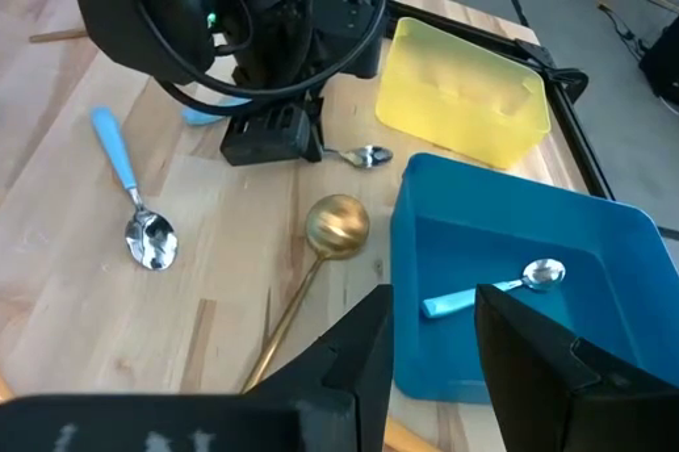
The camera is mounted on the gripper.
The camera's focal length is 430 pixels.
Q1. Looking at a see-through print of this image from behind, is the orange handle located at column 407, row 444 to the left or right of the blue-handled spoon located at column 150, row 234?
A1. Left

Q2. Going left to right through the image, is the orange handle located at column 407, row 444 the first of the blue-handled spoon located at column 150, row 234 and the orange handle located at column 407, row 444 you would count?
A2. No

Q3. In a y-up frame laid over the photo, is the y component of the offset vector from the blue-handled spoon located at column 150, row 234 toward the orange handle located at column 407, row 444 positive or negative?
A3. Negative

